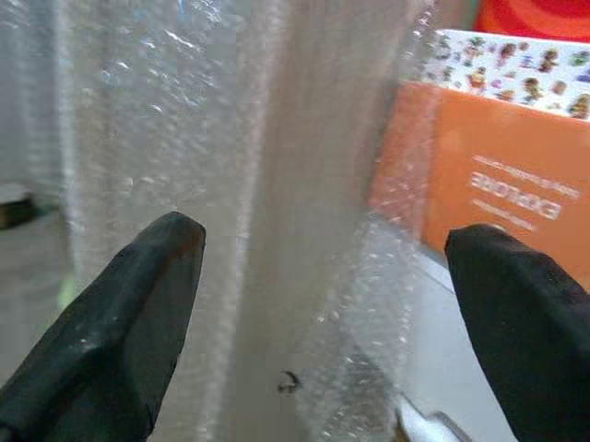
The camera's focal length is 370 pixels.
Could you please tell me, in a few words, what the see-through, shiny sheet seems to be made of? Clear plastic, like bubble wrap
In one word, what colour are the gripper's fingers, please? Black
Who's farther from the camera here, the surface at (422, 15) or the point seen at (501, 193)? The surface at (422, 15)
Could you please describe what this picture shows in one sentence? Two dark gripper fingers reach towards a sheet of clear, shiny bubble-wrap-like material, with an orange item with white lettering and a patterned white item to the right.
